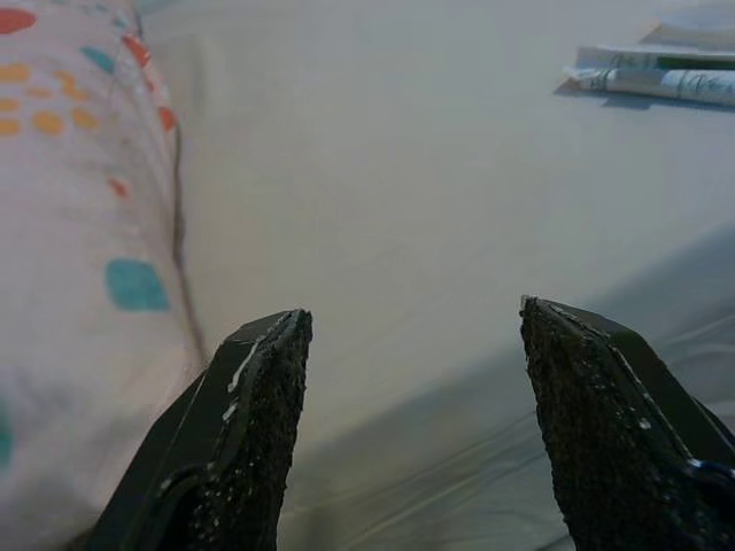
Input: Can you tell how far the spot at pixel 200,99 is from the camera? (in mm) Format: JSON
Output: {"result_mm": 475}
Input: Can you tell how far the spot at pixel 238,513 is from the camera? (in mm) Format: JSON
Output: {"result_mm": 64}
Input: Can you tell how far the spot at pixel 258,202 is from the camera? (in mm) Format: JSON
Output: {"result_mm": 330}
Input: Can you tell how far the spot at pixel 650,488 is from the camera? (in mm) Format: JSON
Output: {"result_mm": 60}
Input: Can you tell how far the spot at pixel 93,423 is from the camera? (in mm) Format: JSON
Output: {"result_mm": 138}
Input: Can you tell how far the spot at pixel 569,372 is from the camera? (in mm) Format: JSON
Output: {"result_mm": 83}
